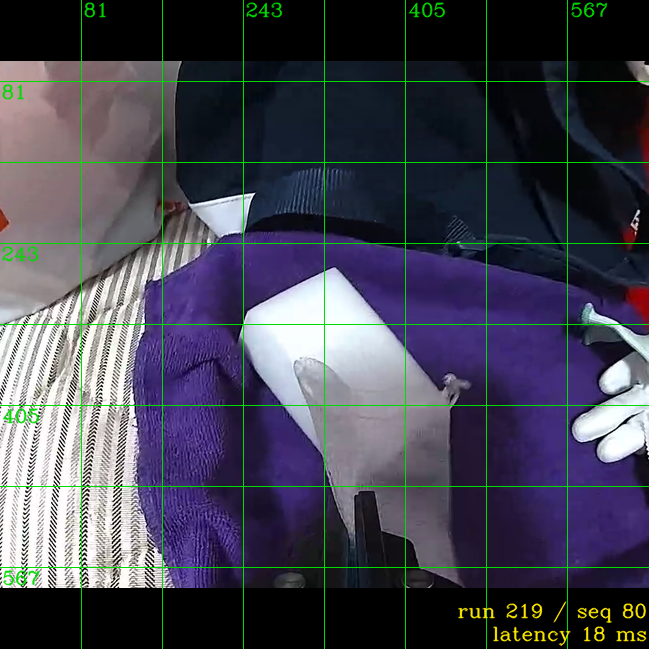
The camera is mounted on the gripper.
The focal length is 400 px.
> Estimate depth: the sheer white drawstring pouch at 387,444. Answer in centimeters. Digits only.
13.5
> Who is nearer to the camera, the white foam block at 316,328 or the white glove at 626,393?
white foam block
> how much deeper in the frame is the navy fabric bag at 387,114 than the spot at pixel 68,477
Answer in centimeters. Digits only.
10.1
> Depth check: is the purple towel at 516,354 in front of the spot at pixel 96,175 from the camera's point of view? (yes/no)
no
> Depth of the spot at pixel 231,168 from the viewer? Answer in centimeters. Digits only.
22.6
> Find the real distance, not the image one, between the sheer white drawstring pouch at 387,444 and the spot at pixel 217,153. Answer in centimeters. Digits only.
19.4
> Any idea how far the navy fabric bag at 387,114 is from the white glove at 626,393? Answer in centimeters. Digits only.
24.1
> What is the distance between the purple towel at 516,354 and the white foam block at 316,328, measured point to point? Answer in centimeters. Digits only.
14.7
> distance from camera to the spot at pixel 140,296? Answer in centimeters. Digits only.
22.2
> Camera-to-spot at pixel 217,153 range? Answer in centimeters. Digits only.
22.2
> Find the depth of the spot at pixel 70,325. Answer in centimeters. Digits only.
19.9
